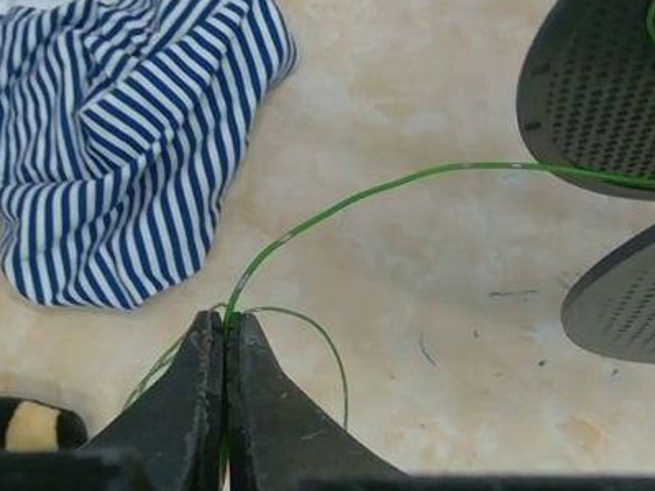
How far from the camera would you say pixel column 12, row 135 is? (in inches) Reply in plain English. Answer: 16.7 in or so.
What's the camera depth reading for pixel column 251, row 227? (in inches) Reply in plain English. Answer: 16.5 in.
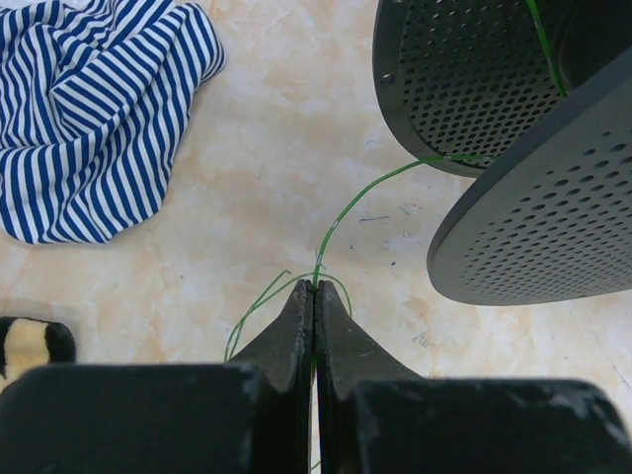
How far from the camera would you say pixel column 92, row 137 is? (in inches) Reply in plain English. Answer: 11.9 in or so.
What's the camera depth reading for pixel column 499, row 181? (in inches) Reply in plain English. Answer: 2.8 in.
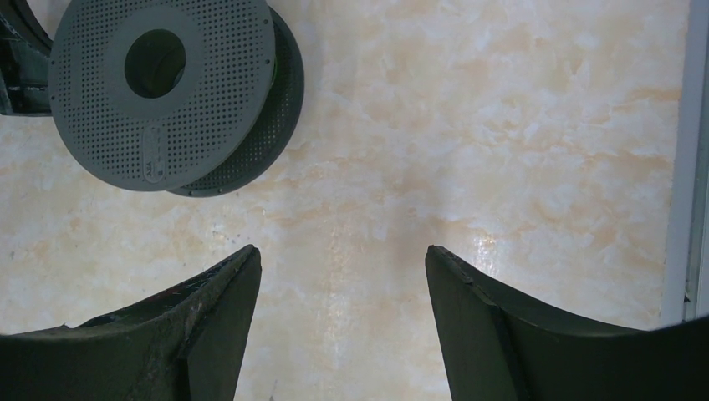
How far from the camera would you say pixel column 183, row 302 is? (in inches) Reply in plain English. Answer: 3.4 in or so.
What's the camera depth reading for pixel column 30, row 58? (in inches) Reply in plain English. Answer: 11.8 in.
